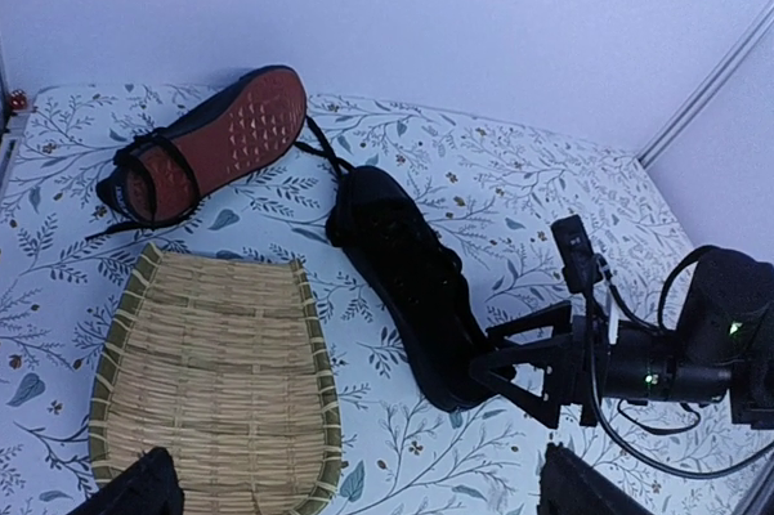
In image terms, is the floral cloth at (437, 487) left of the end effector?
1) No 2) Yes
1)
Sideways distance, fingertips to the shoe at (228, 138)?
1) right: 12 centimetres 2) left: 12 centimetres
2)
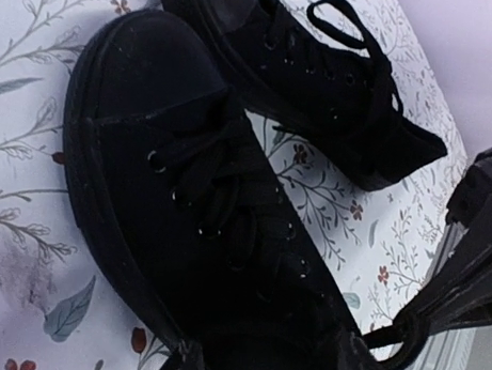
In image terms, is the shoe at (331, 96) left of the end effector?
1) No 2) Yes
1)
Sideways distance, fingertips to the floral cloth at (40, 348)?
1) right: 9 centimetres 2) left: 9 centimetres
2)
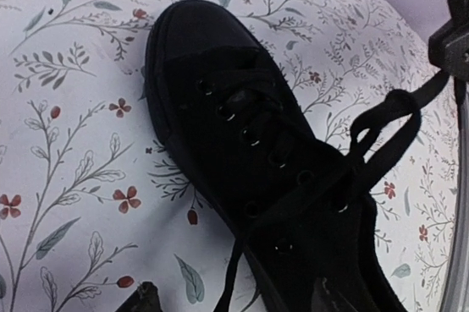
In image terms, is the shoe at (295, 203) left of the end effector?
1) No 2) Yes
1)
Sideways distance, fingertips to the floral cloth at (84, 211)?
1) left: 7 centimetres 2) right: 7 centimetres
1)
